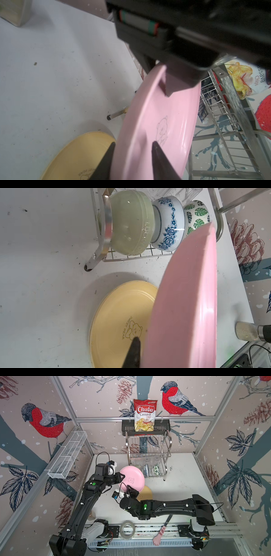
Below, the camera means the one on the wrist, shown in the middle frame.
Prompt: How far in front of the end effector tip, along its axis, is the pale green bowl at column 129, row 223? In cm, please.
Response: 17.2

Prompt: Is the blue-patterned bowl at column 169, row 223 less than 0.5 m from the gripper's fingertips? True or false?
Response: True

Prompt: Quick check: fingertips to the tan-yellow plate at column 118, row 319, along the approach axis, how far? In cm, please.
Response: 16.6

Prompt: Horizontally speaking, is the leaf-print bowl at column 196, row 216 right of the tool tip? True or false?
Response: True

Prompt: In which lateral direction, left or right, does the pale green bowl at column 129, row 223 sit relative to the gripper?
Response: left

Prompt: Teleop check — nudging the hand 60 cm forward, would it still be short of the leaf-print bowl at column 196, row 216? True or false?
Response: False

